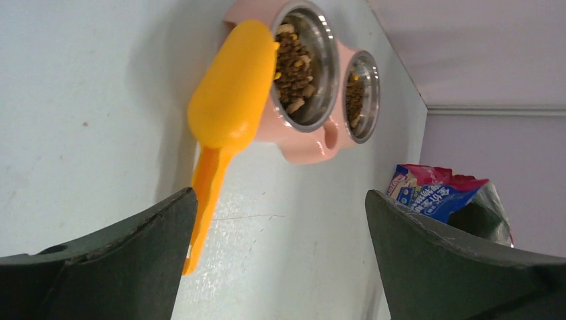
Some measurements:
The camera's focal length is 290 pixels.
pixel (266, 149) z-depth: 35cm
the scoop at (230, 97) z-depth: 23cm
pixel (518, 303) z-depth: 6cm
pixel (511, 256) z-depth: 6cm
pixel (78, 256) z-depth: 7cm
pixel (400, 274) z-depth: 11cm
Euclidean distance pixel (78, 256) to the scoop at (230, 97): 18cm
